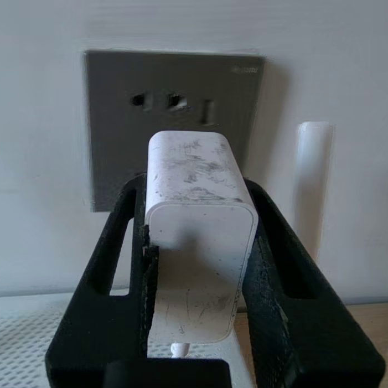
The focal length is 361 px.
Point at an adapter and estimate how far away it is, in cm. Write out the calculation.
Pixel: (196, 222)
Opposite edges: (148, 234), (253, 241)
Size in pixels = √((253 - 148)² + (241 - 234)²) = 105 px
True size ≈ 2.9 cm
Depth = focal length · true size / size in pixels = 361 · 2.9 / 105 = 10.0 cm
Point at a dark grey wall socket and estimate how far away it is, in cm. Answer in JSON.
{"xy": [171, 111], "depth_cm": 18.7}
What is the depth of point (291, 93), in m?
0.199
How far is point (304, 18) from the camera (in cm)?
17.7
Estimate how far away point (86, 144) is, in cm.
20.2
